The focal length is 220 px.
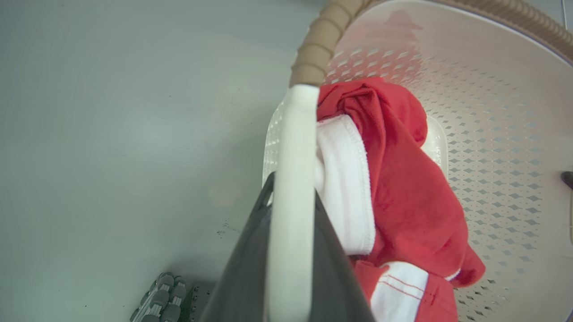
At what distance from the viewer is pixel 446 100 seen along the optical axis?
8.17 inches

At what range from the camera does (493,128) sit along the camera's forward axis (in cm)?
20.2

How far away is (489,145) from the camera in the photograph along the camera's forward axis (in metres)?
0.211

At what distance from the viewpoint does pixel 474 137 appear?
21.8 centimetres

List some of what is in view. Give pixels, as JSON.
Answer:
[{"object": "basket wall", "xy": [492, 111]}, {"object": "garment", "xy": [403, 187]}]

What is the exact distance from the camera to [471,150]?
224mm

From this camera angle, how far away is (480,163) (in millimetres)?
220
